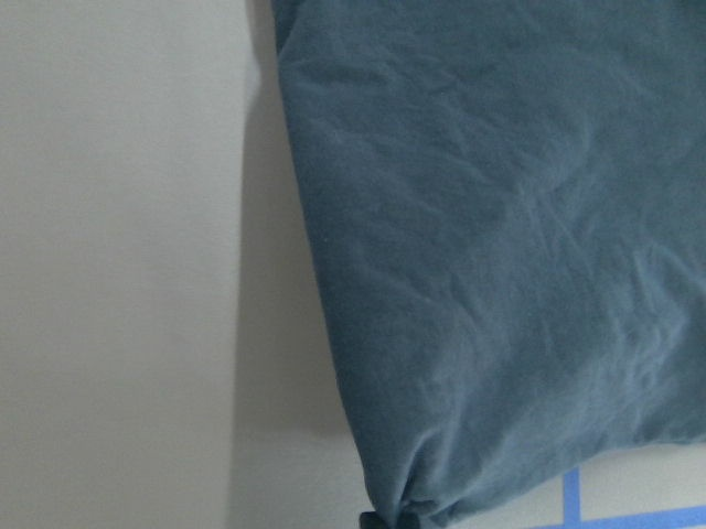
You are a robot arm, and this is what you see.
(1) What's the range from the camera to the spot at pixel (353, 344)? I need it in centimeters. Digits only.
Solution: 17.4
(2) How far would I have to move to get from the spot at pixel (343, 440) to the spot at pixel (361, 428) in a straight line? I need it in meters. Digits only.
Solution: 0.052
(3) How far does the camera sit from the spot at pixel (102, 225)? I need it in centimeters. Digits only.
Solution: 19.3
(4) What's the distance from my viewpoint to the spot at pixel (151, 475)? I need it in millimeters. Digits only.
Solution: 190
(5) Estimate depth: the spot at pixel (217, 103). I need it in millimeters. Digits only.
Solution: 212
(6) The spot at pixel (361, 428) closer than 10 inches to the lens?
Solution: Yes
